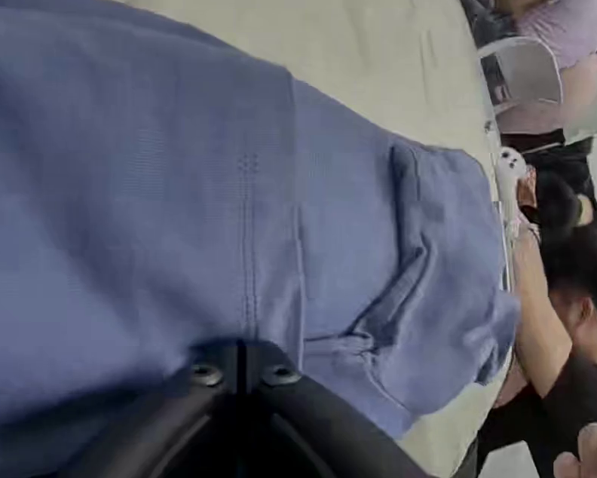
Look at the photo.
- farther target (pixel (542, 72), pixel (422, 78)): pixel (542, 72)
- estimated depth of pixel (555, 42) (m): 1.3
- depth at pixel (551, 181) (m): 1.3
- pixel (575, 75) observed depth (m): 1.5
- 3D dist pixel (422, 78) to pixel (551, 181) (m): 1.1
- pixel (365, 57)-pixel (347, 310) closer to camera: pixel (347, 310)
